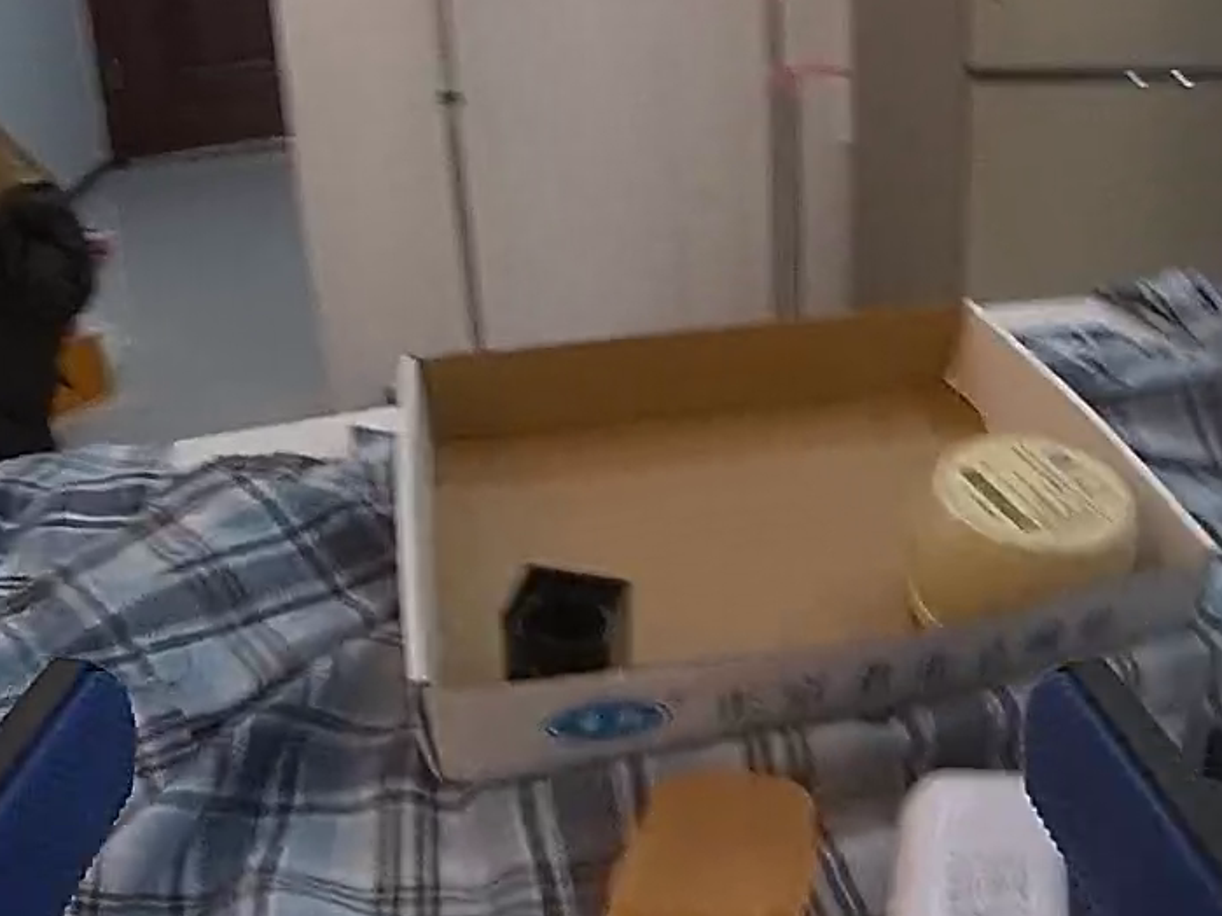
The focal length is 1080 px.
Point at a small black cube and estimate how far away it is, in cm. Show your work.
Position in the image: (567, 623)
Opposite edges: (504, 622), (626, 622)
Size in the image = 626 - 504 = 122 px
Actual size ≈ 3.2 cm
Distance = focal length * actual size / size in the image = 1080 * 3.2 / 122 = 28.3 cm
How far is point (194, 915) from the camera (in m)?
0.225
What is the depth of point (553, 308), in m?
1.842
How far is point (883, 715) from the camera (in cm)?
27.4
